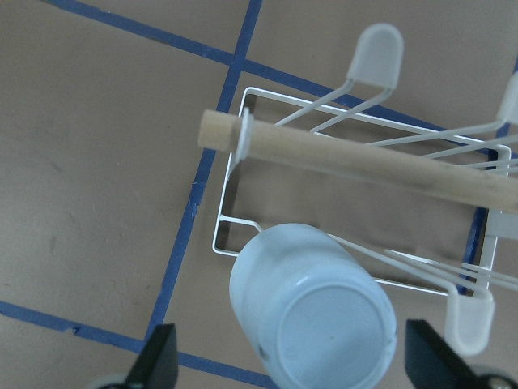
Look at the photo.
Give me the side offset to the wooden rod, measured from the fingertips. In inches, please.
0.3 inches left
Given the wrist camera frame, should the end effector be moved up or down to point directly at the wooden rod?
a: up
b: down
a
